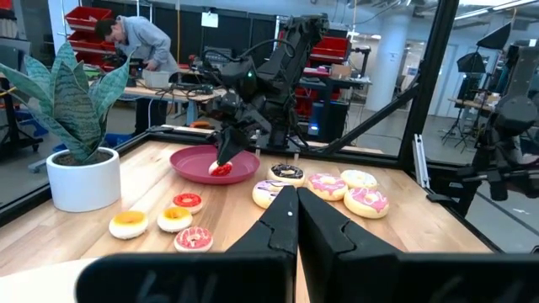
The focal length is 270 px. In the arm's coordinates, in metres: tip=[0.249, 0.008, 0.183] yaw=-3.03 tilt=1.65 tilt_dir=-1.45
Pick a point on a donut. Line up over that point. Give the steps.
Donut: pixel (365, 201)
Going straight down, the gripper lands: below the picture
Offset right in the picture ≈ 0.178 m
Offset up in the picture ≈ 0.354 m
Picture right, in the arm's axes = (cos(yaw), sin(yaw)) = (cos(-3.03), sin(-3.03)) = (-0.994, -0.111)
Picture up, in the arm's axes = (-sin(yaw), cos(yaw)) = (0.111, -0.994)
Move = offset right × picture right + offset up × picture up = 0.178 × (-0.994, -0.111) + 0.354 × (0.111, -0.994) = (-0.138, -0.372) m
New position = tip + move = (0.249, 0.008) + (-0.138, -0.372) = (0.111, -0.364) m
Distance to move = √((-0.138)² + (-0.372)²) = 0.397 m
Lined up before the move (within 0.02 m)? 0.397 ≥ 0.02, so no
